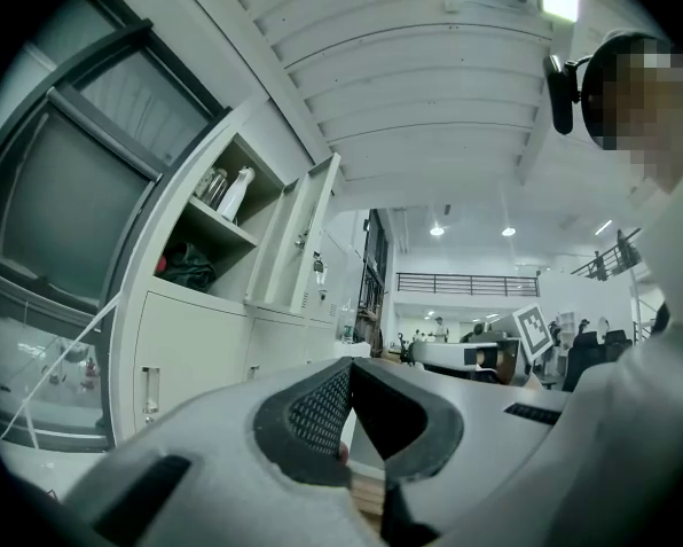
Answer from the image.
quick q: the open door at [309, 227] under 6 in from the cam? Return a boolean.
False
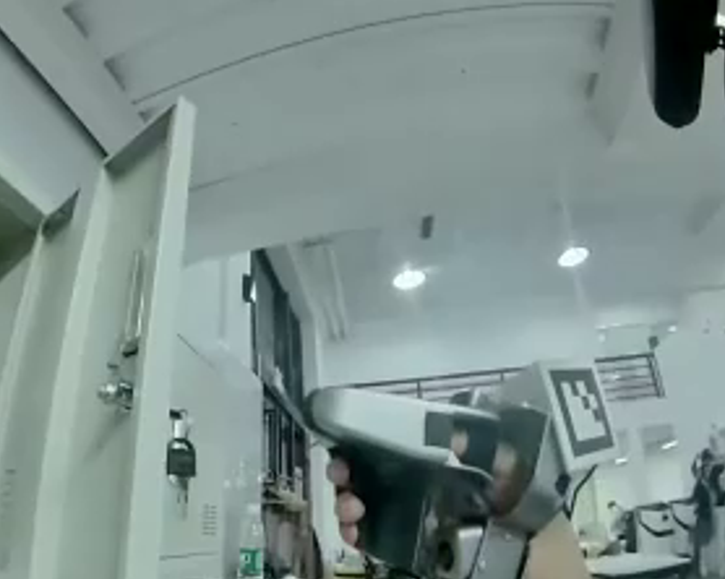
quick q: the point at [436, 178] under 29 in from the cam? Return a boolean.
False
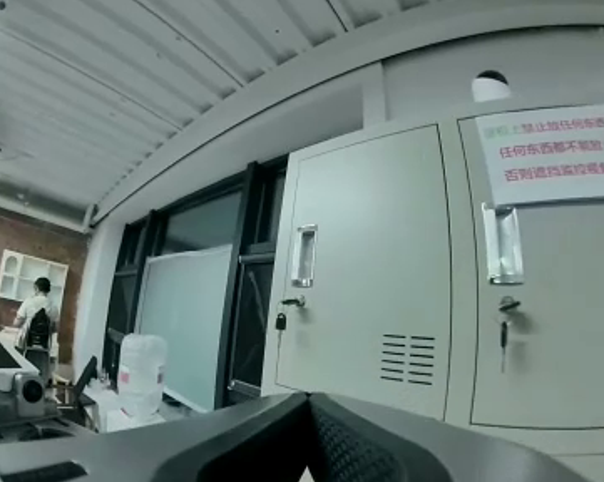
quick q: the point at [256, 86] under 26 in from the cam? Return a boolean.
False
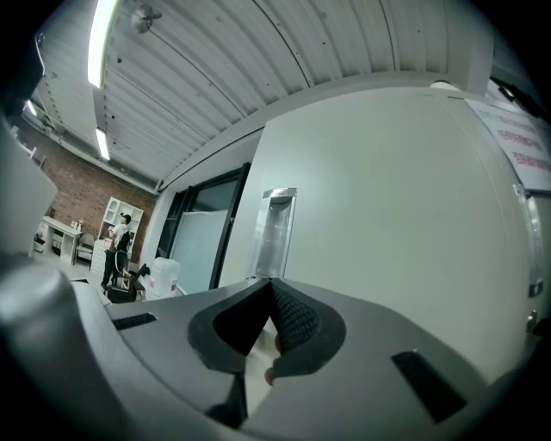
quick q: the recessed handle at [276, 220] under 2 in from the cam? Return a boolean.
False
